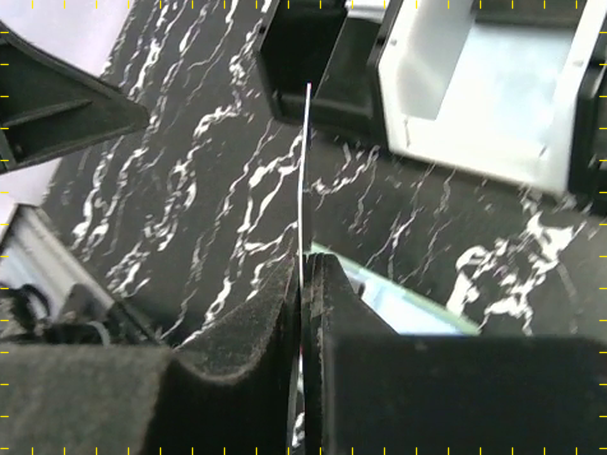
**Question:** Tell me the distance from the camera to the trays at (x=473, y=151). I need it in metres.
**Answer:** 0.303 m

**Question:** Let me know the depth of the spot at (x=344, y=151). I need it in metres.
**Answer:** 0.410 m

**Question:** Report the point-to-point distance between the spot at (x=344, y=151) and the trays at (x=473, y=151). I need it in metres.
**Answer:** 0.130 m

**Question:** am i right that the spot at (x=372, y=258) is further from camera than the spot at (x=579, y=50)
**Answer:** yes

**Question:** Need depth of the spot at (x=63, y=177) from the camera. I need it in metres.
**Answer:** 0.679 m

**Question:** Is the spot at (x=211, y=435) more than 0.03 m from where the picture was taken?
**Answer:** yes

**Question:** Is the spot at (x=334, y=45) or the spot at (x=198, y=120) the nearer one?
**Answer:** the spot at (x=334, y=45)

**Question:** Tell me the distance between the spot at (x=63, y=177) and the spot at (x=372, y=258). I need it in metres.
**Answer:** 0.487 m

